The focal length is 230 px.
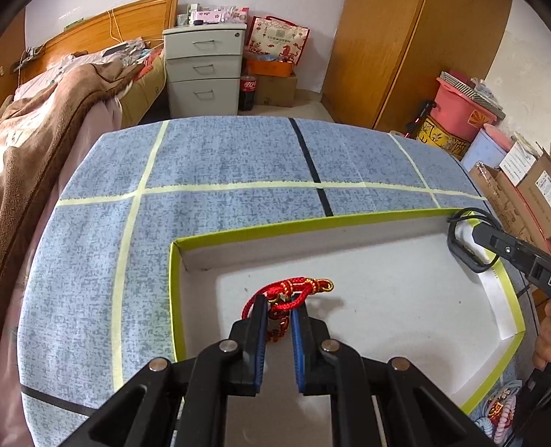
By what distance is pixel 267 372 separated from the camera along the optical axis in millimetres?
105

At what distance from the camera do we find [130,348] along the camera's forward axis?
9.8cm

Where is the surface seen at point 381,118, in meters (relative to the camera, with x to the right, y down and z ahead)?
(0.482, -0.493, 0.903)

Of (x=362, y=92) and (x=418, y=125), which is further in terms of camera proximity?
(x=362, y=92)

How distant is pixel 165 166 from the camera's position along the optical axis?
191 millimetres

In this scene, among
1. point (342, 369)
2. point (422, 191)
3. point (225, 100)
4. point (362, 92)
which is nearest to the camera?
point (342, 369)

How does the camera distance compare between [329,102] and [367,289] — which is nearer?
[367,289]

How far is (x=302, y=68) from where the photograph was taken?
137.1 centimetres

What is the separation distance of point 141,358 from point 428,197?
0.31 m

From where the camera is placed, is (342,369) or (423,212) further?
(423,212)

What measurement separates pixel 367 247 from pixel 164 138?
0.23 m

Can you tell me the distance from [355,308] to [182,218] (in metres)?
0.14

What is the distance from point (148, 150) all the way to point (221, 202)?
4.43 inches

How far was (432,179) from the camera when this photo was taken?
25.3cm

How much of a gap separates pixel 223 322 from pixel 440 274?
18.1 cm

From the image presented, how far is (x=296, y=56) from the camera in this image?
45.97 inches

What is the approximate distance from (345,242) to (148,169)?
7.14 inches

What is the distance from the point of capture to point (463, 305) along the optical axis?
144 millimetres

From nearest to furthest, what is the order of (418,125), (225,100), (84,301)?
(84,301)
(418,125)
(225,100)

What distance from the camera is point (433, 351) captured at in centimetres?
11.8

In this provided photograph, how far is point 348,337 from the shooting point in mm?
122

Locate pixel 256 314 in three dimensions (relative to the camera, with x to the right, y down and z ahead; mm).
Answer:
(-8, 39, 92)

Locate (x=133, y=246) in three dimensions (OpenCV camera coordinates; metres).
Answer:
(-0.100, 0.014, 0.139)
